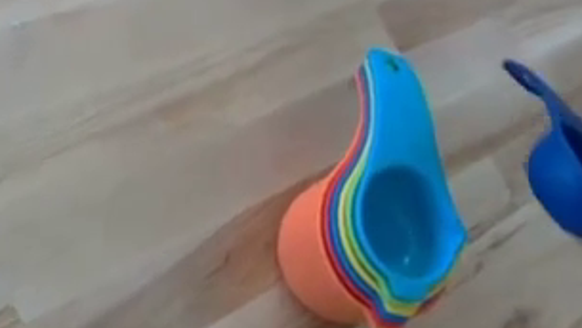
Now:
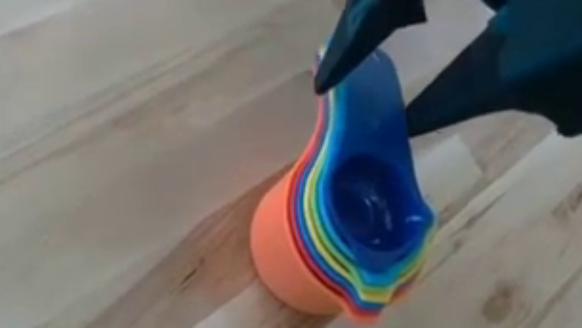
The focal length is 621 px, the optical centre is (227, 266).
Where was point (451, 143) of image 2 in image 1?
[483, 164]
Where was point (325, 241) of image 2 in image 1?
[356, 249]
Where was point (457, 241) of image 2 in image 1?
[479, 262]
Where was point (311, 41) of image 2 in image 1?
[355, 50]
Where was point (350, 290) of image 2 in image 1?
[376, 301]
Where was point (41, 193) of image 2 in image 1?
[77, 175]
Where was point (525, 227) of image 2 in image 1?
[550, 255]
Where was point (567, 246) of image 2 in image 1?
out of view
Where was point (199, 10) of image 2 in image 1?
[247, 8]
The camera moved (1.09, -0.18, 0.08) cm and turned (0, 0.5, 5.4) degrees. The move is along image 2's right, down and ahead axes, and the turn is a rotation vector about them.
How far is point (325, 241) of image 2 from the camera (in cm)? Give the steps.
Match in image 1: (356, 249)
Lens distortion: small
Without the rotation = (356, 249) rotated by (0, -0.5, -5.4) degrees = (348, 237)
Parallax in x = 348 − 325 = 23 px
Pixels from centre = 348 − 227 = 121 px
Depth = (focal length × move right − pixels from centre × move ahead) ÷ parallax = (621 × 1.09 − 121 × 0.08) ÷ 23 = (676.89 − 9.68) ÷ 23 = 667.21 ÷ 23 = 29.0 cm
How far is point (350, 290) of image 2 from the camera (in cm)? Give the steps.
Match in image 1: (376, 301)
Lens distortion: small
Without the rotation = (376, 301) rotated by (0, -0.5, -5.4) degrees = (373, 287)
Parallax in x = 373 − 350 = 23 px
Pixels from centre = 373 − 227 = 146 px
Depth = (focal length × move right − pixels from centre × move ahead) ÷ parallax = (621 × 1.09 − 146 × 0.08) ÷ 23 = (676.89 − 11.68) ÷ 23 = 665.21 ÷ 23 = 28.9 cm
